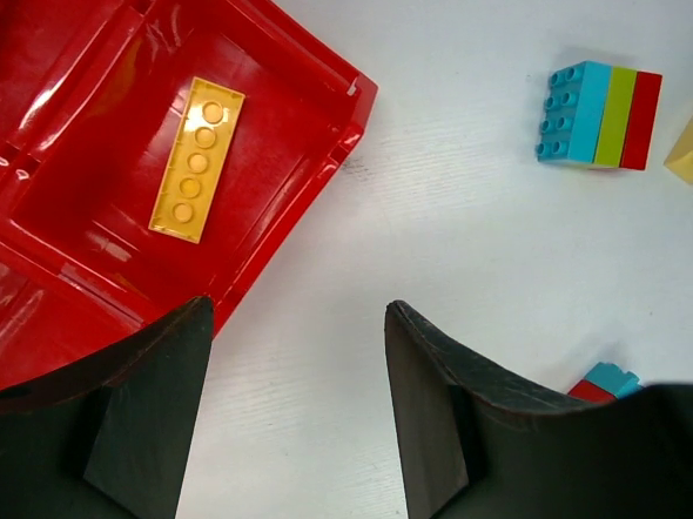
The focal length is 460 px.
Q: Going straight to the yellow brick located at [214, 105] from the small teal brick located at [579, 87], does the wrist move toward the image's left or right side? Return JSON.
A: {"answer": "left"}
Q: To get the yellow brick located at [214, 105] farther from the gripper, should someone slide it left or right in the camera image? Return JSON.
A: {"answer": "left"}
Q: In photo terms, if a rope tied to the small teal brick located at [579, 87] is pulled leftwards, does the small teal brick located at [579, 87] move toward the centre or away from the centre? Return JSON.
A: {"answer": "toward the centre"}
Q: Sorting detections by x descending, would the red tray located at [54, 263] come after or before an object sitting exactly at the image centre? Return JSON.
A: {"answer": "after"}
